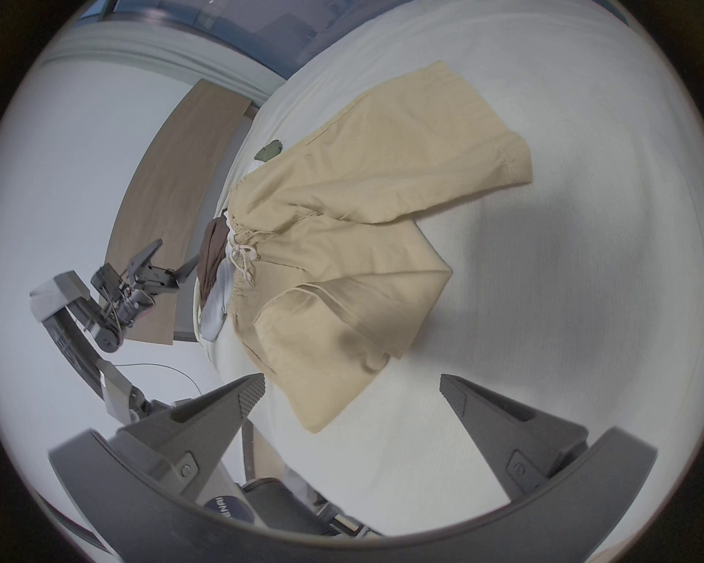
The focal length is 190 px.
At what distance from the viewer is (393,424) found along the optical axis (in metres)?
0.131

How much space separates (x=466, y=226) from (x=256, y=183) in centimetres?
31.1

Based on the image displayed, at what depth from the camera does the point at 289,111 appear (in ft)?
1.440

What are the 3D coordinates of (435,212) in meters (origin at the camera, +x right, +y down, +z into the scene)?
(0.066, -0.056, 0.139)

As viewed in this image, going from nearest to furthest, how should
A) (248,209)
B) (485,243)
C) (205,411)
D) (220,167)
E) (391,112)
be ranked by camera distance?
(205,411) < (485,243) < (391,112) < (248,209) < (220,167)

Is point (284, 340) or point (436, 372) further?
point (284, 340)

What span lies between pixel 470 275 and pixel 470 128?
133 millimetres

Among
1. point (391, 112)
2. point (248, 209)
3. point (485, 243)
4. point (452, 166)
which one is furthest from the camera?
point (248, 209)

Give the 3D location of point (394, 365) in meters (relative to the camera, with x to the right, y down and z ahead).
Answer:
(0.033, 0.066, 0.142)

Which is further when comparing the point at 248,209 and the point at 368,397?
the point at 248,209

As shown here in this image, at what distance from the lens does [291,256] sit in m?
0.258

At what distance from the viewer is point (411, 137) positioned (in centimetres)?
16.2

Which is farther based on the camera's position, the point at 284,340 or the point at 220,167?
the point at 220,167

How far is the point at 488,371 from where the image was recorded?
0.323 ft

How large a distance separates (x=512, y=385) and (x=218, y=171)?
49.23 inches

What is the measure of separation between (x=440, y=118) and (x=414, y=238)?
0.133m

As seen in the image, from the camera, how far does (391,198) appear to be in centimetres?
13.1

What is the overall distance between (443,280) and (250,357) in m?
0.321

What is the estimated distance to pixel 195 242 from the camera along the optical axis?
74.8 cm

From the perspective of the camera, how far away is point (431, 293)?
128 millimetres

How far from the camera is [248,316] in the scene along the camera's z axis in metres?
0.319

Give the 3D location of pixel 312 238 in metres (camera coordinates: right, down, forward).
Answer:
(-0.052, -0.057, 0.237)

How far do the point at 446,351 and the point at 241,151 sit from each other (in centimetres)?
116.0
